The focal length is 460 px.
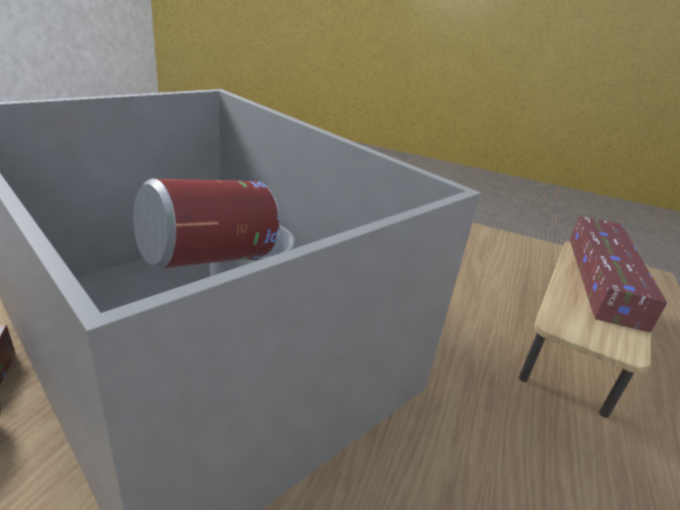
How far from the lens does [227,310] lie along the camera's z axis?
237 millimetres

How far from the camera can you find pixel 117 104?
20.69 inches

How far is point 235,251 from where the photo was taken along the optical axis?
1.329 feet

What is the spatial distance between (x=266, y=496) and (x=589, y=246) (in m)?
0.449

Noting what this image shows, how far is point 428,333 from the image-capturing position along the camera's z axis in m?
0.428

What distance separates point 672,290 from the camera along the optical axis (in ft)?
2.386

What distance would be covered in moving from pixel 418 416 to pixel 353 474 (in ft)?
0.308

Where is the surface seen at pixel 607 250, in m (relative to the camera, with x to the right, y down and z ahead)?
(0.307, -0.005, 0.541)

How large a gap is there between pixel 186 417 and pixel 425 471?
23.8 centimetres

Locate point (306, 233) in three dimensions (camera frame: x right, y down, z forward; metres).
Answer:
(-0.040, -0.026, 0.550)

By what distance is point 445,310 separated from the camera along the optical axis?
0.432 meters

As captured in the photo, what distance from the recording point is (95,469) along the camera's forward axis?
0.293 m

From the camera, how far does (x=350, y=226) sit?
0.489m

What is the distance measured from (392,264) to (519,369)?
28.6cm

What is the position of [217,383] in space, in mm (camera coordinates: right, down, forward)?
(-68, 71, 256)

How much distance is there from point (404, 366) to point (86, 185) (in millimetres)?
419

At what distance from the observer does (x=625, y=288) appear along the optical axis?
0.468m
